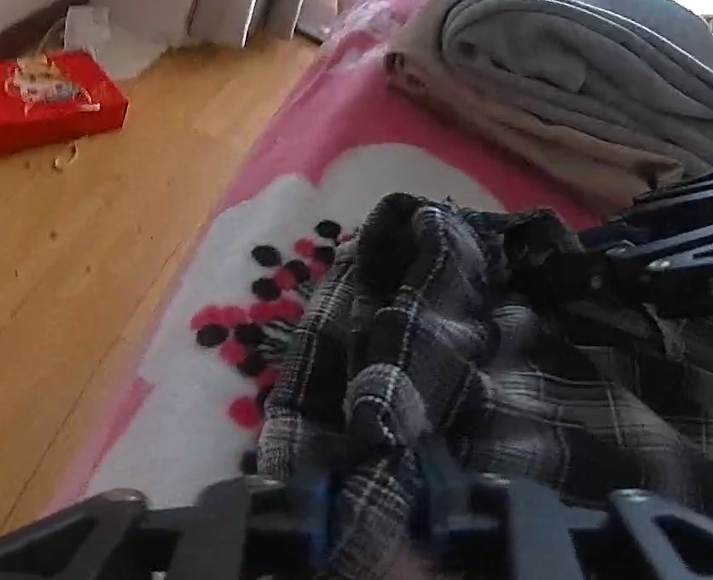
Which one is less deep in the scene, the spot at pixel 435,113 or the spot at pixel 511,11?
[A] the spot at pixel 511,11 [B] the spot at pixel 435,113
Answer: [A] the spot at pixel 511,11
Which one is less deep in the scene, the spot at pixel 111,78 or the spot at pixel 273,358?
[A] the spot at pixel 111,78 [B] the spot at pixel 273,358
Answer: [B] the spot at pixel 273,358
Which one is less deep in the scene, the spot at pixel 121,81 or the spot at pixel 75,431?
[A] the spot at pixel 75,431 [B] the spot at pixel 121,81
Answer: [A] the spot at pixel 75,431
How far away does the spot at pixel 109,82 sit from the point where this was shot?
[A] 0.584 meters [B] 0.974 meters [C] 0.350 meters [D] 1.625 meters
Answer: [B] 0.974 meters
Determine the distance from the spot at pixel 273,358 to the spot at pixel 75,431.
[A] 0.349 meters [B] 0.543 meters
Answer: [B] 0.543 meters
